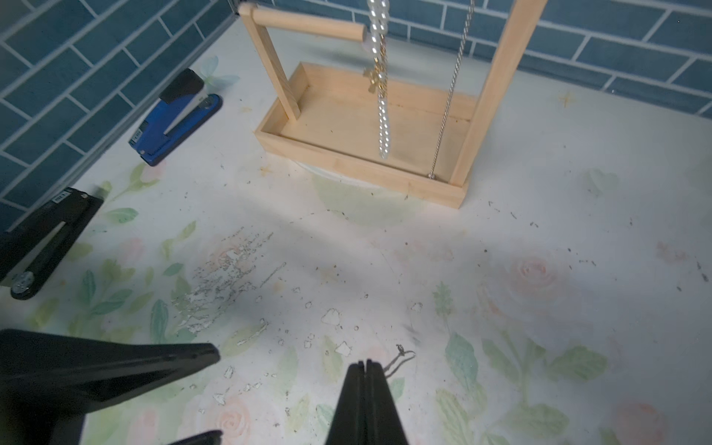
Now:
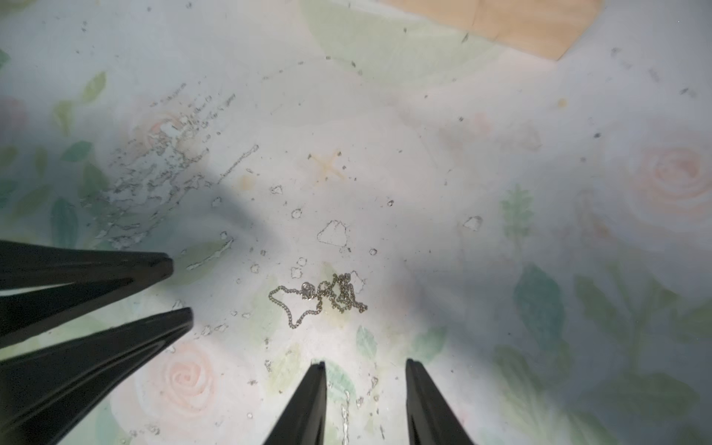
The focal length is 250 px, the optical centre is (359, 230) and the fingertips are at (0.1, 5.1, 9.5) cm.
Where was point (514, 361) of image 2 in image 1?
[449, 400]
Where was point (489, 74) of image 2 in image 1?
[421, 217]
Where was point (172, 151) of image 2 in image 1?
[233, 267]
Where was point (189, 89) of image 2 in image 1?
[246, 230]
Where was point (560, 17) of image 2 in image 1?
[450, 192]
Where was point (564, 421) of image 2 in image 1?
[485, 442]
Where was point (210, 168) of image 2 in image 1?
[255, 277]
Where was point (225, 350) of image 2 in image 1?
[259, 401]
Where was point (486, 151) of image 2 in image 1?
[422, 261]
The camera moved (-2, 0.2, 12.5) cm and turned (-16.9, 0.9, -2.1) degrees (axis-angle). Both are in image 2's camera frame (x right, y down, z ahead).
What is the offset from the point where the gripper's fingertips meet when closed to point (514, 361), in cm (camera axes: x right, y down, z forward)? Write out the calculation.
In image 1: (449, 400)
Lens distortion: small
Corrected for the turn = (449, 400) rotated by (16.9, -0.9, 2.1) degrees = (429, 310)
Disparity in x = 429 - 514 = -85 px
Pixels from centre = 429 - 359 = 70 px
Depth = (focal length * move right - pixels from centre * move ahead) / disparity = (250 * (-2) - 70 * 12.5) / (-85) = (-500 - 875) / (-85) = -1375 / (-85) = 16.2 cm
Right of the camera ≈ 10.0 cm
Down from the camera ≈ 7.9 cm
Offset = (right, down, depth) - fingertips = (10.0, 7.9, 16.2) - (0.1, 5.1, 9.5) = (9.9, 2.8, 6.7) cm
Between the fingers? no
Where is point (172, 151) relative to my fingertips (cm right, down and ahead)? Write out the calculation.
In image 1: (233, 267)
Lens distortion: small
Corrected for the turn = (233, 267) rotated by (16.9, -0.9, 2.1) degrees = (228, 188)
Disparity in x = 228 - 172 = 56 px
Pixels from centre = 228 - 359 = -131 px
Depth = (focal length * move right - pixels from centre * move ahead) / disparity = (250 * (-2) - (-131) * 12.5) / 56 = (-500 - (-1637.5)) / 56 = 1137.5 / 56 = 20.3 cm
Right of the camera ≈ -15.2 cm
Down from the camera ≈ -6.1 cm
Offset = (right, down, depth) - fingertips = (-15.2, -6.1, 20.3) - (0.1, 5.1, 9.5) = (-15.3, -11.2, 10.8) cm
Between the fingers? no
